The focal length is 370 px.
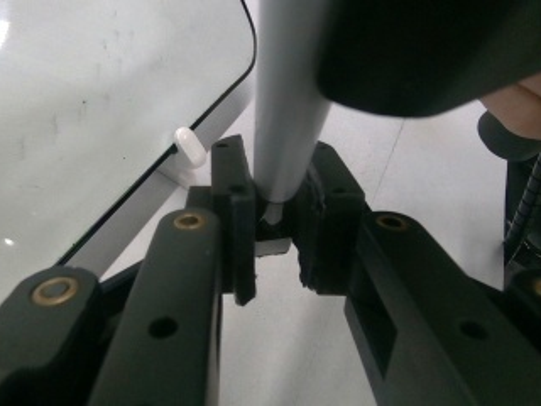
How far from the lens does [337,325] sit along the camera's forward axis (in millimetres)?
203

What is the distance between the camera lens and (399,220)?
0.081 meters

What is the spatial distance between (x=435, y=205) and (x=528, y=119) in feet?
0.603

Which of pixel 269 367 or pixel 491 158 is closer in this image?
pixel 269 367

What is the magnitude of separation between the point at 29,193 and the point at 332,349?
0.159 meters

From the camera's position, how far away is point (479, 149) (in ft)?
1.201

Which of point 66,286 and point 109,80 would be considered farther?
point 109,80

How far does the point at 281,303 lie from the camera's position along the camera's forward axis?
198mm

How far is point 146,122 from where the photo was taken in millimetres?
174

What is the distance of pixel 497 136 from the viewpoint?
0.140 m

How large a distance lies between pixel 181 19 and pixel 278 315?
0.555 ft

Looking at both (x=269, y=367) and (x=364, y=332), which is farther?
(x=269, y=367)

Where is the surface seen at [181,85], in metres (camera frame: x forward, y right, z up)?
(0.196, -0.048, 0.064)

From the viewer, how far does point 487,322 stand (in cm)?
5.6

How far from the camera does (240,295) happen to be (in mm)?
90

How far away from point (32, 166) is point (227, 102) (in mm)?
160

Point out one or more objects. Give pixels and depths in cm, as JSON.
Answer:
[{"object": "small white knob", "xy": [188, 146], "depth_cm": 18.8}]

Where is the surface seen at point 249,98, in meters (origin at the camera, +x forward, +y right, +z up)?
(0.279, -0.017, 0.079)
